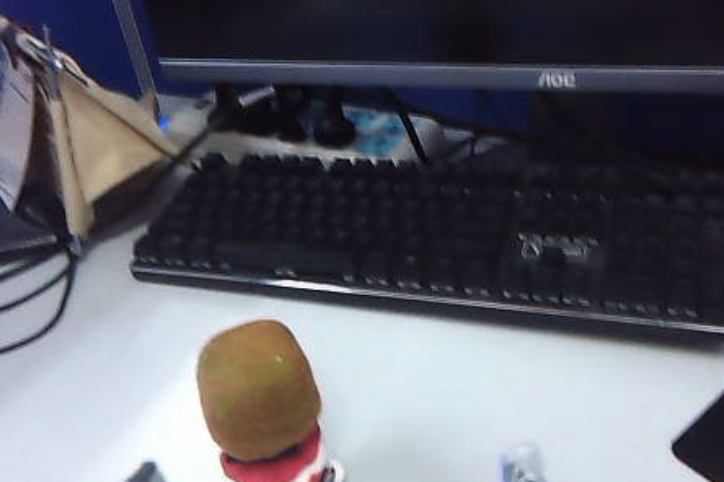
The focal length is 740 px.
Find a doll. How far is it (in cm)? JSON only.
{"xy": [258, 393], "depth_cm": 33.9}
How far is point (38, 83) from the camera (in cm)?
56.6
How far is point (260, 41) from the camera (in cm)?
55.3
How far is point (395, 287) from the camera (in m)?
0.51
